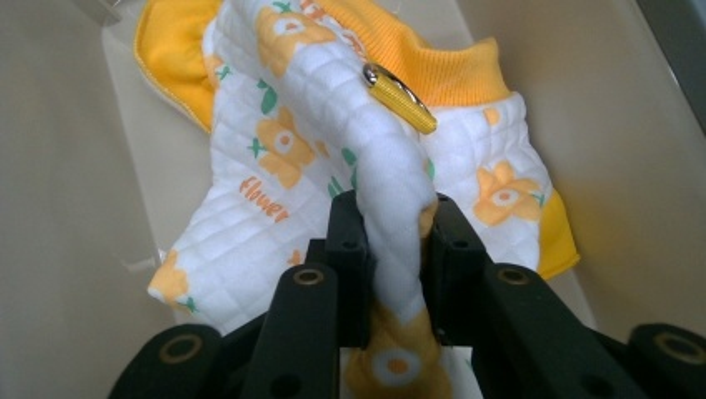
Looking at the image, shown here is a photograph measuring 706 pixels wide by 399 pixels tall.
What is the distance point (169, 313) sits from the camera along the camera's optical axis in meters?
0.16

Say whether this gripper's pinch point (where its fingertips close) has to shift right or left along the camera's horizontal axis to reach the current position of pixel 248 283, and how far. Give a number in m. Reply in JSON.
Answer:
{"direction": "left", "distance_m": 0.039}

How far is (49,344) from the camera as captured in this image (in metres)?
0.10

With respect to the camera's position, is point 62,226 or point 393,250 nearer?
point 393,250

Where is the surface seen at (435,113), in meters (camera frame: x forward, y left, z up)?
(0.129, -0.029, 0.031)

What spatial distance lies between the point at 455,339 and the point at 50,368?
10.8cm

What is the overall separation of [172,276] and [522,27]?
15.6cm

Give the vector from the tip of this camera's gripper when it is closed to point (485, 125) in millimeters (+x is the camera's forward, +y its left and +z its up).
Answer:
(18, -39, 35)

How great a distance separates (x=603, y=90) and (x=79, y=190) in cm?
18.4

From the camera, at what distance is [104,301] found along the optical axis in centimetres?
12.5

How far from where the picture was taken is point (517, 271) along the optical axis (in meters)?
0.07

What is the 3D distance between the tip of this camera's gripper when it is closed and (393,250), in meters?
0.03

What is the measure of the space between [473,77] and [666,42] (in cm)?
5.3

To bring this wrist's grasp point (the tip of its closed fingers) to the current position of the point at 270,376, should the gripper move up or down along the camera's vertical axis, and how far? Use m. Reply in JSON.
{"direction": "down", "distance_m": 0.017}

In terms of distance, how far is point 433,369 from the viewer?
0.08m

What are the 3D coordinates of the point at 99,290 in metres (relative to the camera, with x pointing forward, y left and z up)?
(0.124, 0.088, -0.031)

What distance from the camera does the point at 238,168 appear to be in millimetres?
132

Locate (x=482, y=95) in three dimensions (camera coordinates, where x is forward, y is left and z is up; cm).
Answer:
(13.3, -4.7, 3.9)

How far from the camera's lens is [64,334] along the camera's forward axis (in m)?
0.10

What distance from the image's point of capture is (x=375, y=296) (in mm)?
83

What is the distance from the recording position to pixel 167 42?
15.8 centimetres

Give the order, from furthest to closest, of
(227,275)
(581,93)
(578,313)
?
(578,313) > (581,93) > (227,275)

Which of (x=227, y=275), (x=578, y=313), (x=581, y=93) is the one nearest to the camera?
(x=227, y=275)

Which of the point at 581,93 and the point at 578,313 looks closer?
the point at 581,93

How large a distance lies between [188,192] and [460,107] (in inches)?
4.90

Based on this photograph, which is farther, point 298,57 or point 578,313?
point 578,313
